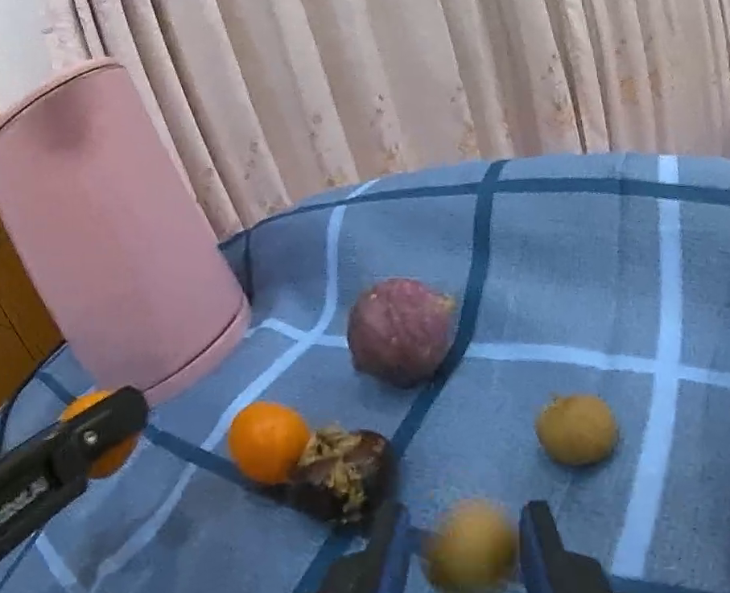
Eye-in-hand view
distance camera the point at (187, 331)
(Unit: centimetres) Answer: Depth: 31.5 cm.
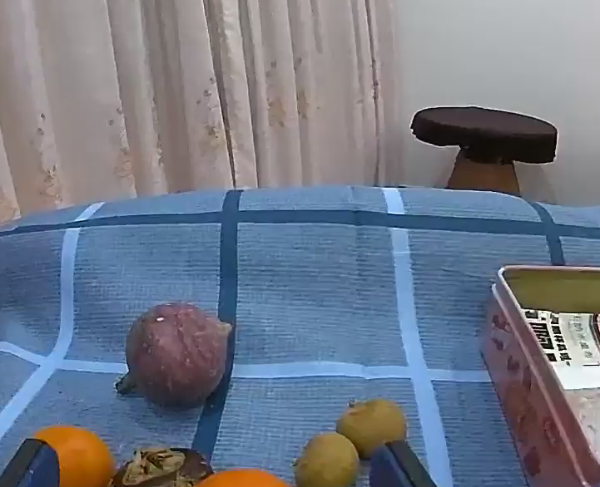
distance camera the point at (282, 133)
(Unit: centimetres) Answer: Depth: 169.9 cm.
